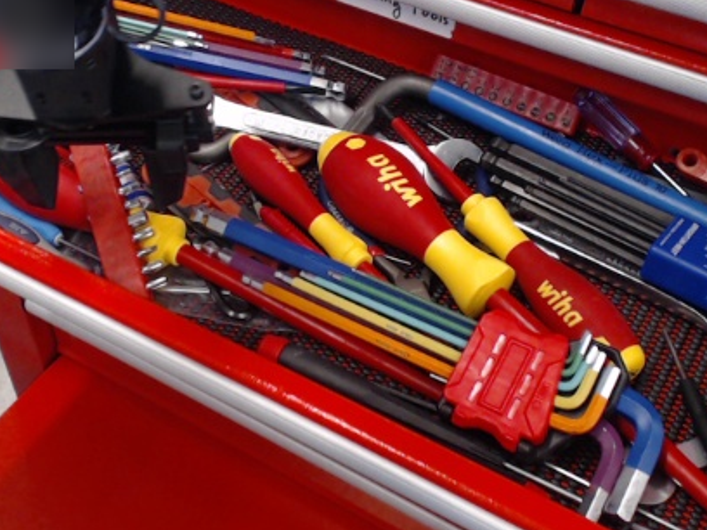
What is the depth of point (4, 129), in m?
0.40
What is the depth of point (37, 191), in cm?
42.6
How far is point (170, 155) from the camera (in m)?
0.40
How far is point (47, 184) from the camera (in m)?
0.44
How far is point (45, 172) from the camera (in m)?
0.44
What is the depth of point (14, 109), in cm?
38.8
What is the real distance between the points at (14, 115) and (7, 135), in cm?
1.8
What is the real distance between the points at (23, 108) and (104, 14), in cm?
5.9
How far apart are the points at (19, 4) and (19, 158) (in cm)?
8.8
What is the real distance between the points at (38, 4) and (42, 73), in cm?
3.9
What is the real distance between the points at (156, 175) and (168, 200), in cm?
2.1
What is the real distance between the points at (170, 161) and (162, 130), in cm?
1.3
